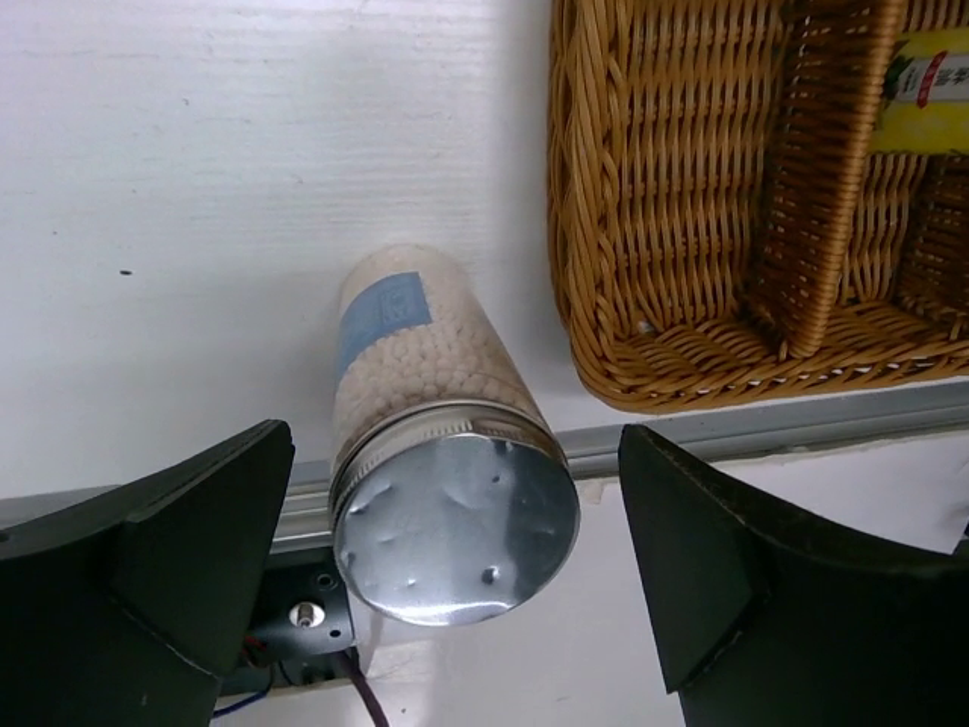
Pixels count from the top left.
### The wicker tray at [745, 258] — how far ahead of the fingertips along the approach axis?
13.3 cm.

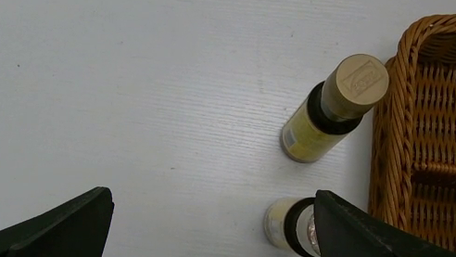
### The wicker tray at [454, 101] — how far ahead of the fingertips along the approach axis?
16.7 cm.

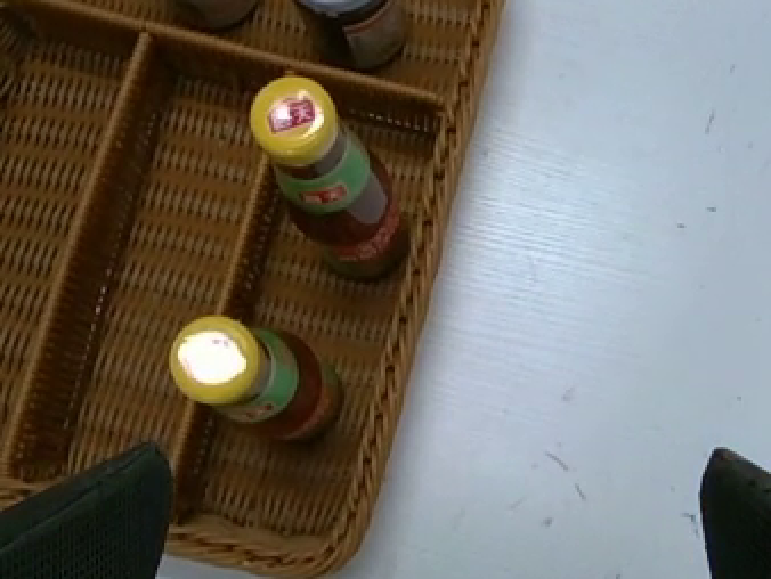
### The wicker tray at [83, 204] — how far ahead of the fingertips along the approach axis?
28.5 cm.

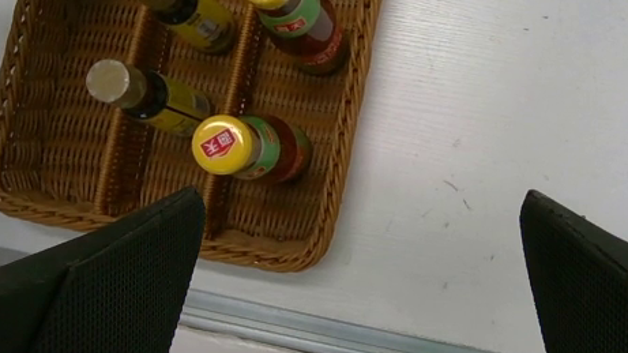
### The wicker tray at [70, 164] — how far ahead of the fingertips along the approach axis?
20.5 cm.

